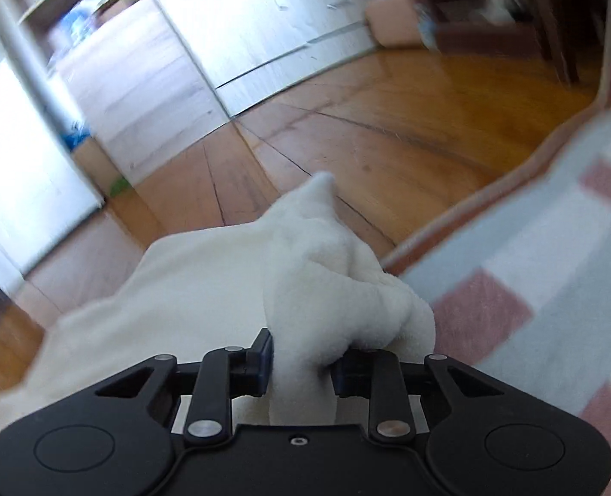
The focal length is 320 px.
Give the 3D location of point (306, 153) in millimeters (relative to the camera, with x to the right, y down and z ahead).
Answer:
(2, -147, 487)

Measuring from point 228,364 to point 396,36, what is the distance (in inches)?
49.57

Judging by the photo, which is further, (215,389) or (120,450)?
(215,389)

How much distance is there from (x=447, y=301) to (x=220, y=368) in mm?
153

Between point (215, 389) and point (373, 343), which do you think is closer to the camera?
point (215, 389)

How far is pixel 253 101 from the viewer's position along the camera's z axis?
3.579ft

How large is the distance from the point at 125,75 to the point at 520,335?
124.9 cm

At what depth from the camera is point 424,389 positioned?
0.080 m

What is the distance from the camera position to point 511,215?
0.694 ft

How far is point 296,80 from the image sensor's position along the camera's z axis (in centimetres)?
110.2

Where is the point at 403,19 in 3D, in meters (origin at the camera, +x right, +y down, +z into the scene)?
(0.345, -0.800, 0.866)

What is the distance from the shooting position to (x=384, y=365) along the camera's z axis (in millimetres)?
87

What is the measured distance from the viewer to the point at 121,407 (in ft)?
0.186

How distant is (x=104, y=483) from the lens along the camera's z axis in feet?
0.111

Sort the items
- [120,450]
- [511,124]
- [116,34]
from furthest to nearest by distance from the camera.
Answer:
[116,34] → [511,124] → [120,450]

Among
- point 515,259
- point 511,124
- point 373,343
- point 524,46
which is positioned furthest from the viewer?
point 524,46

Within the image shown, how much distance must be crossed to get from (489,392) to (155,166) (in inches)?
48.24

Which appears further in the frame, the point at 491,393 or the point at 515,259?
the point at 515,259

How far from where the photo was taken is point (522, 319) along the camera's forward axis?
15.1 cm

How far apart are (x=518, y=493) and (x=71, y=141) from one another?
1.480 meters

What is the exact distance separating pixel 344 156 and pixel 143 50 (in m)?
0.954

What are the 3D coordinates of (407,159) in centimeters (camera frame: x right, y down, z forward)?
(11.7, -10.3, 34.7)

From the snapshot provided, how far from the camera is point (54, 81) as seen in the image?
87.1 cm
